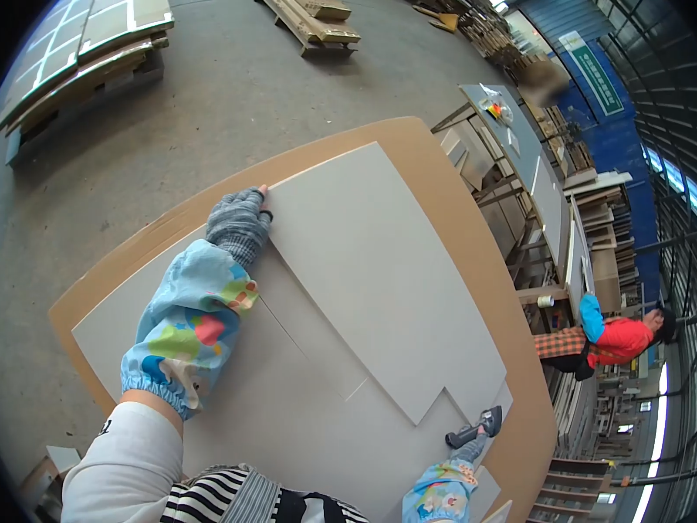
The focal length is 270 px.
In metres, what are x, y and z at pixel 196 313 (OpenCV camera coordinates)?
(-0.179, 0.058, 0.272)

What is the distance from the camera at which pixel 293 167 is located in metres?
0.495

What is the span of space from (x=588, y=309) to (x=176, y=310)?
5.613ft

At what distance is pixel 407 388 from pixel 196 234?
464 mm

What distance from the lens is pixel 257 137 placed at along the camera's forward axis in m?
1.349

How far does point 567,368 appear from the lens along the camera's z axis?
1.159 meters

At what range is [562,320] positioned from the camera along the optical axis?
1792 mm

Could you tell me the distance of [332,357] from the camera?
0.420 m

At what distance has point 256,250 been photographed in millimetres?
359

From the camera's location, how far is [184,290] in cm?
25.4

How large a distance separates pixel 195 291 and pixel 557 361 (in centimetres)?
189.9

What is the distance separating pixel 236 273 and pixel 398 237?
1.091 feet

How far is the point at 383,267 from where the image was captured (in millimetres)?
492

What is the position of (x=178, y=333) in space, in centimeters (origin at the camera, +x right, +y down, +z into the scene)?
(-18.5, 7.6, 23.8)

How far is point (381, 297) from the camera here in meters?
0.480

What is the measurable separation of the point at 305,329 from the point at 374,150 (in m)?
0.408

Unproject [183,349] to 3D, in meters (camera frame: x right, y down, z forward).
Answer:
(-0.179, 0.092, 0.236)

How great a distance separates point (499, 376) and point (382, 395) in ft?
1.434
